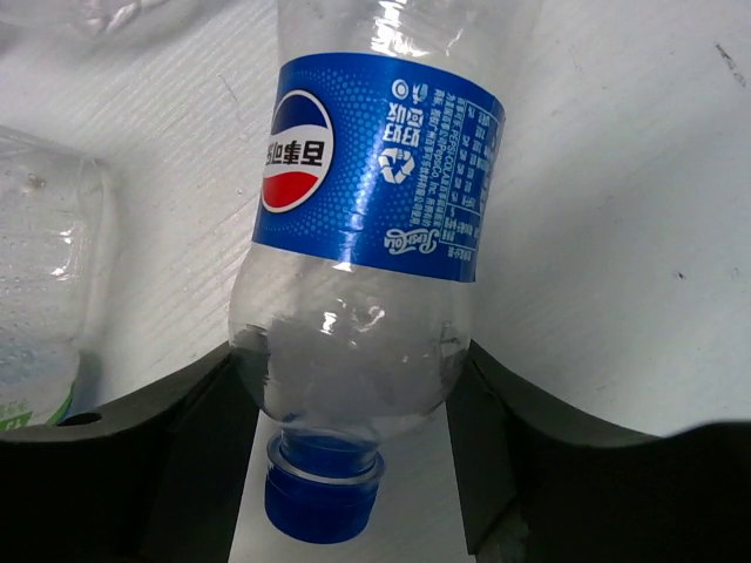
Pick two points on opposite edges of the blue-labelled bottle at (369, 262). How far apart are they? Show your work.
Real size: about 5.8 cm
Edge pixels: (252, 243), (473, 279)
Size in the image = sqrt((473 - 252)^2 + (279 - 243)^2) = 224 px
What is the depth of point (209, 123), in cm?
15.2
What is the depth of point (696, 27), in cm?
13.8
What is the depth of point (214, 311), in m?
0.156
